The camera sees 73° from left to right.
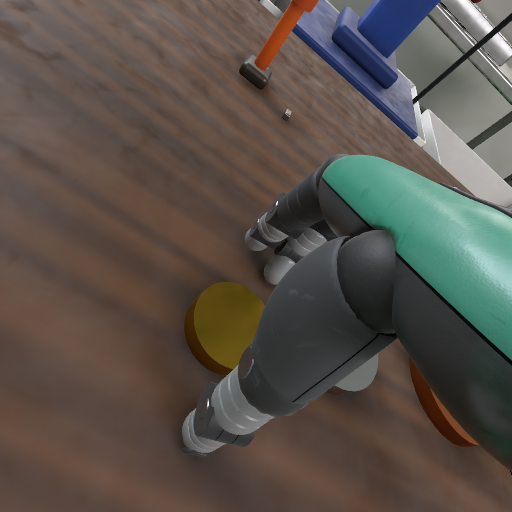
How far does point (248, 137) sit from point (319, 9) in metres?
0.93

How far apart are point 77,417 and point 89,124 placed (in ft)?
0.62

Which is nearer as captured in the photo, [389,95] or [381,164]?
[381,164]

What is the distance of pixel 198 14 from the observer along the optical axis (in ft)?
1.34

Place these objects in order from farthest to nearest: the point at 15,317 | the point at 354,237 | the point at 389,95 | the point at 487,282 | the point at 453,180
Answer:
the point at 389,95 > the point at 453,180 > the point at 15,317 > the point at 354,237 > the point at 487,282

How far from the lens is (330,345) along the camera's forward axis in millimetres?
100

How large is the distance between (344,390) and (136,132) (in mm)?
242

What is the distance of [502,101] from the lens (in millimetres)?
2929

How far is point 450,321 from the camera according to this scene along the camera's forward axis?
7.1 cm

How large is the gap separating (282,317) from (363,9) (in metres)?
3.36

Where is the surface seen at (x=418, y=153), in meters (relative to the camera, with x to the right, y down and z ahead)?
(0.294, -0.185, 0.621)

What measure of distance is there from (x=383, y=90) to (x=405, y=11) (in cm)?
18.5

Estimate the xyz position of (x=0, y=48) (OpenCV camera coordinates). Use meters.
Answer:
(-0.171, -0.139, 0.230)

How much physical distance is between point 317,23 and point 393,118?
332mm

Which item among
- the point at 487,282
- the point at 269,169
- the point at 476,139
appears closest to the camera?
the point at 487,282

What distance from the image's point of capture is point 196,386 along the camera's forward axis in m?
0.19

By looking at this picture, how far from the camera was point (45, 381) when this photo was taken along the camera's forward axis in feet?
0.51

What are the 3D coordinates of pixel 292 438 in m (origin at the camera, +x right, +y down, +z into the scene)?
(0.022, 0.112, 0.211)

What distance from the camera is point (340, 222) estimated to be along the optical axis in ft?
0.40

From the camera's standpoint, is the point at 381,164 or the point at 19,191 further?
the point at 19,191

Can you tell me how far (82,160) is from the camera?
22.3 cm

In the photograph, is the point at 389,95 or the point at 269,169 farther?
the point at 389,95

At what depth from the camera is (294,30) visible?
2.779 feet
